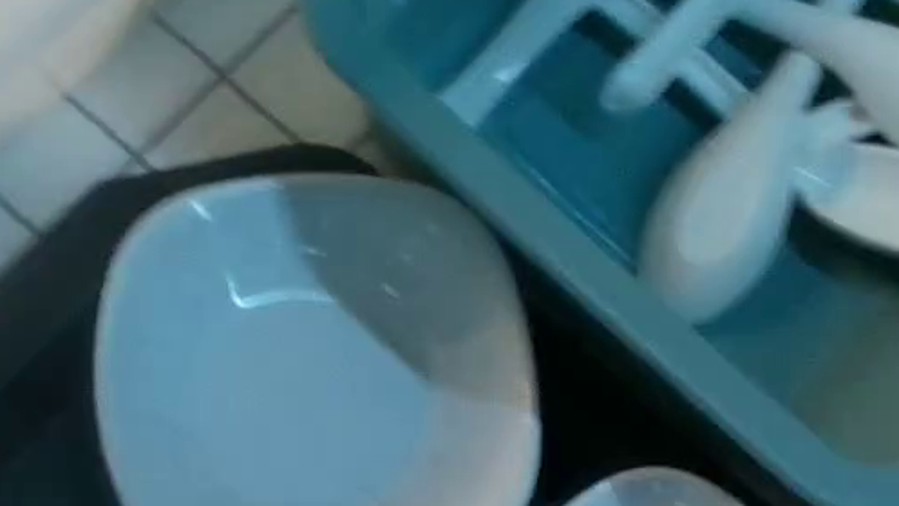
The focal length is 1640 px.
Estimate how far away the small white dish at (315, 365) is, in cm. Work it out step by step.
Actual span: about 12.7 cm
Edge pixels: (98, 407), (532, 363)
Span in the image = sqrt((532 - 98)^2 + (407 - 363)^2) = 436 px
Depth = focal length * actual span / span in the image = 1640 * 12.7 / 436 = 47.8 cm
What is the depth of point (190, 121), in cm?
52.2
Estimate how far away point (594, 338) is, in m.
0.488
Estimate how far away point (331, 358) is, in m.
0.499
